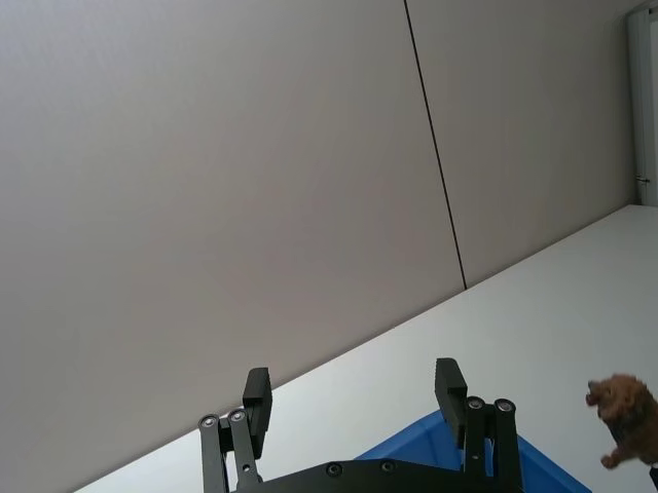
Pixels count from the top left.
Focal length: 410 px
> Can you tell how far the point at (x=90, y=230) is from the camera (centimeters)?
Approximately 45.4 centimetres.
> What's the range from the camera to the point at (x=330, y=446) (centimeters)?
44.2 centimetres.
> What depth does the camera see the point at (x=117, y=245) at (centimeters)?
The depth is 46.7 centimetres.
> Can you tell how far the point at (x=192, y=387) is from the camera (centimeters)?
About 52.9 centimetres.
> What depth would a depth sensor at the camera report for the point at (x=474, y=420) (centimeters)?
It's 14.1 centimetres away.
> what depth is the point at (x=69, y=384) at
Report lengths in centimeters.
47.0 centimetres or so.
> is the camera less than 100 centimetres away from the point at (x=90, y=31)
yes
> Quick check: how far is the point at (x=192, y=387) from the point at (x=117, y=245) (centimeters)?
20.8 centimetres or so.
